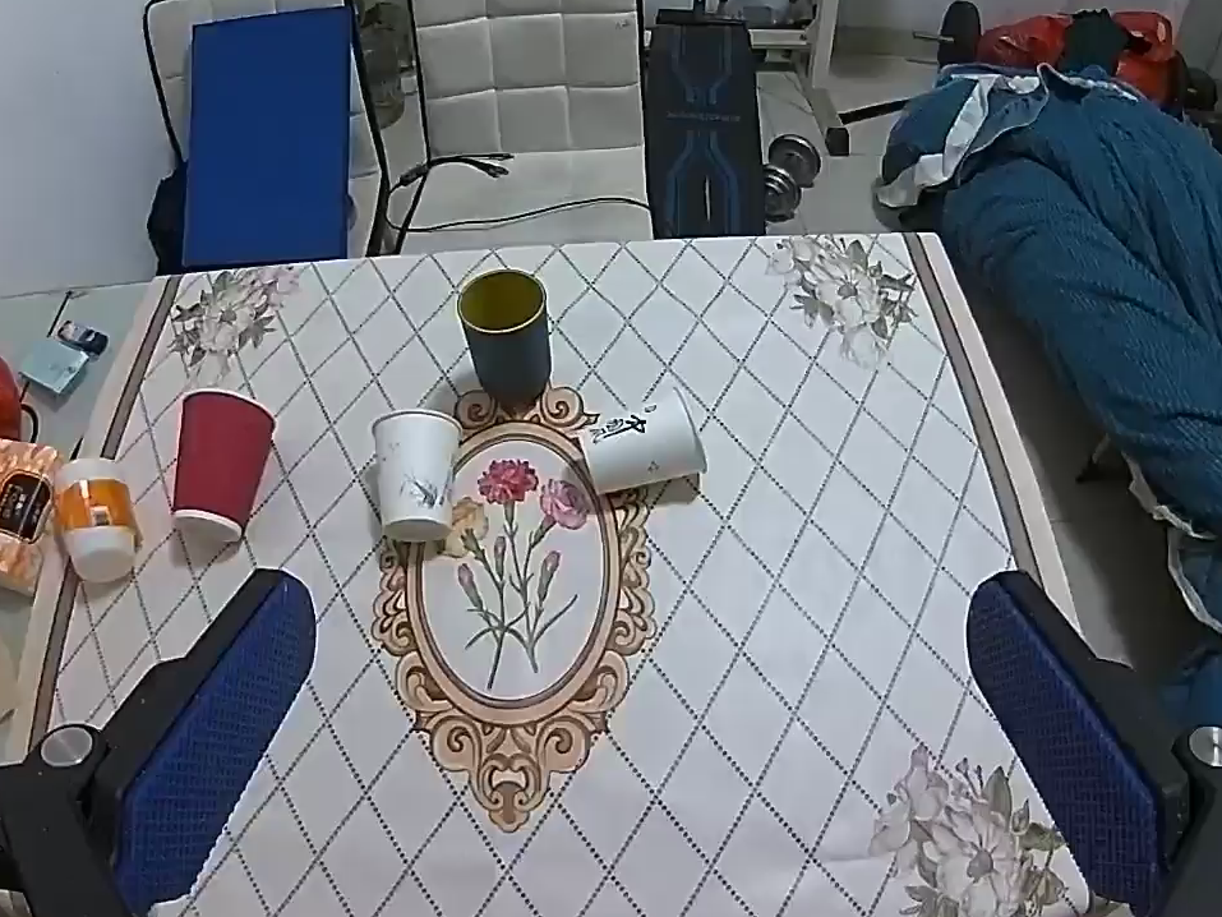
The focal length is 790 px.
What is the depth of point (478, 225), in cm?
134.3
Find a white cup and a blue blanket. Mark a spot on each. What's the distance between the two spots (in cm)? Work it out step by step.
White cup: pixel (415, 442), depth ≈ 61.1 cm
Blue blanket: pixel (1131, 258), depth ≈ 138.0 cm
Gap across the image ≈ 121.6 cm
Depth gap = 138.0 − 61.1 = 76.9 cm
Distance = √(gap across the image² + depth gap²) = √(121.6² + 76.9²) = 143.9 cm
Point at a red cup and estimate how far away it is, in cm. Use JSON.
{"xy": [224, 431], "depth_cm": 60.7}
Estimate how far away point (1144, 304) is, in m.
1.27
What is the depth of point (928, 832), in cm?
46.6
